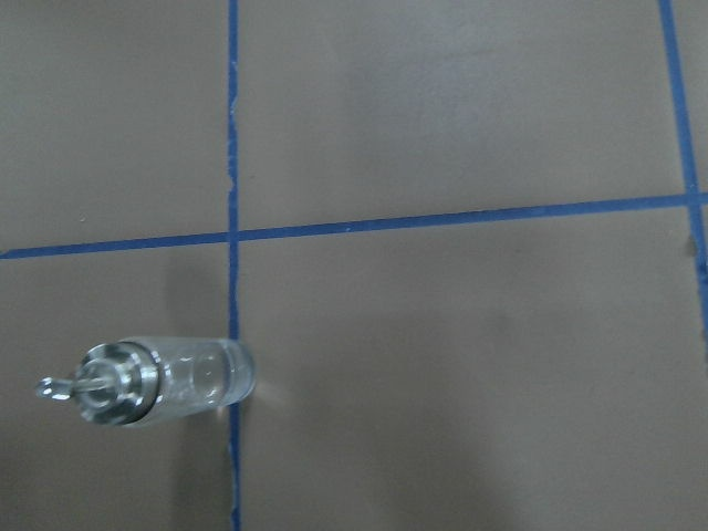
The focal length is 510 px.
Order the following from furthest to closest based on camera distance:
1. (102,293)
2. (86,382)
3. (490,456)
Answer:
(102,293) → (490,456) → (86,382)

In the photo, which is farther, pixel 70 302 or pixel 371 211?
pixel 70 302

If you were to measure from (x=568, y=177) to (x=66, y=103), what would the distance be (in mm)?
517

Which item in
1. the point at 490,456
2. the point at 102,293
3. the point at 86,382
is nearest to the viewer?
the point at 86,382

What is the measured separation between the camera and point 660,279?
0.417 metres

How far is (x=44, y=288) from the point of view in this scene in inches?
20.80

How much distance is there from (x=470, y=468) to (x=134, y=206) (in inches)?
15.96

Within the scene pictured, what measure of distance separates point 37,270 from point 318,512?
37.6 centimetres

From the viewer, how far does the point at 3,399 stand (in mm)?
521

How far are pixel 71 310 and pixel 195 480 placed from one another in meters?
0.213

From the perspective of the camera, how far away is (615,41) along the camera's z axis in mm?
448

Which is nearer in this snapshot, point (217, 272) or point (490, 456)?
point (490, 456)

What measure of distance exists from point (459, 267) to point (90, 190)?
385mm

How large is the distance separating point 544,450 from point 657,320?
0.140 m

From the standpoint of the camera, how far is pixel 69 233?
53.1 centimetres

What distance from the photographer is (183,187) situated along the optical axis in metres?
0.512

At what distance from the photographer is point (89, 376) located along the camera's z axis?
0.310 m

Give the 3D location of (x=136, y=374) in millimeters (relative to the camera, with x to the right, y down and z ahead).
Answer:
(-136, 69, 317)

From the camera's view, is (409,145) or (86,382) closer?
(86,382)

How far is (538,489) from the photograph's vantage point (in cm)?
41.5

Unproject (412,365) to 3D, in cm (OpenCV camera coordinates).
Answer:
(5.0, 8.9, 44.6)

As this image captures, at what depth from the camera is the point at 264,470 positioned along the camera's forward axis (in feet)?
1.509

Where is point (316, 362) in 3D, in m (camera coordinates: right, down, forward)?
(-0.035, 0.089, 0.463)
